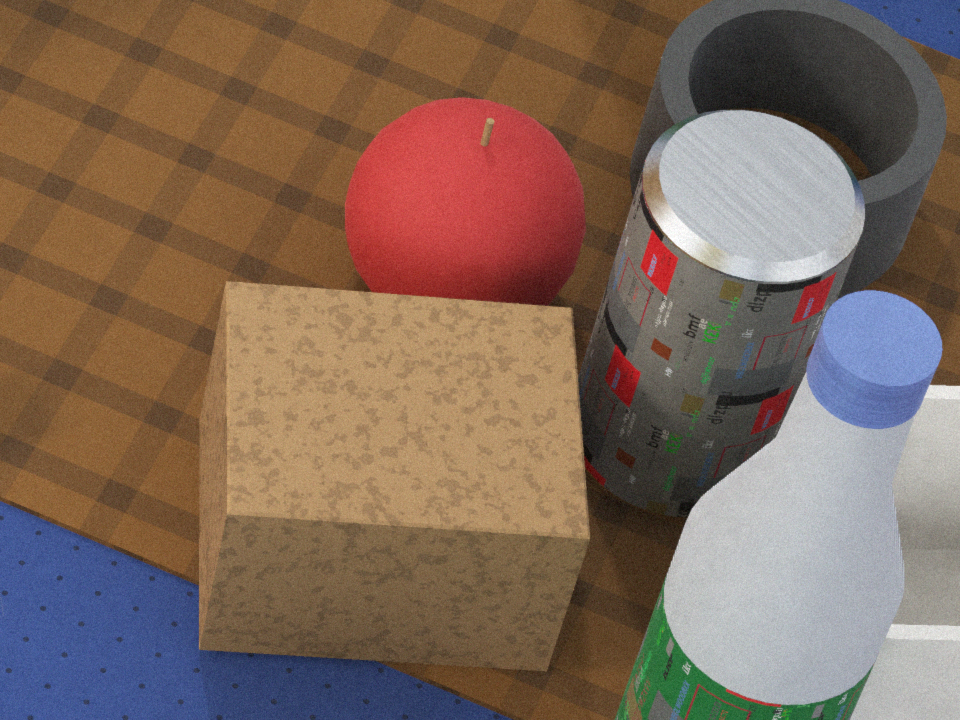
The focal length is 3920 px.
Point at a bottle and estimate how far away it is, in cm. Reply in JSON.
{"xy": [797, 540], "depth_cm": 99.3}
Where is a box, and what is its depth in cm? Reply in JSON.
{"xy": [390, 478], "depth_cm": 111.1}
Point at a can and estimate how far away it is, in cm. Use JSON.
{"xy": [713, 304], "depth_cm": 112.6}
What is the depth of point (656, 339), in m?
1.148
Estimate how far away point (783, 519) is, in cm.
99.2
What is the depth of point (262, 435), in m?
1.113
